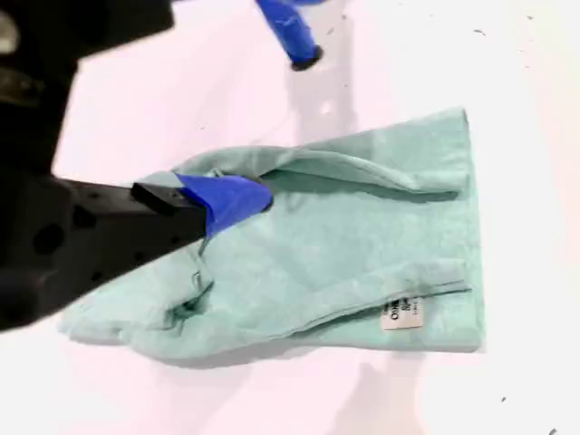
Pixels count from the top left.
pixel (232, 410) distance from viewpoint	22 cm.
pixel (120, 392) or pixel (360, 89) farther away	Pixel (120, 392).
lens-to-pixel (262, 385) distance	22 cm.
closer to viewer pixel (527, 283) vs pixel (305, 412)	Pixel (527, 283).
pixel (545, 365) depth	16 cm.
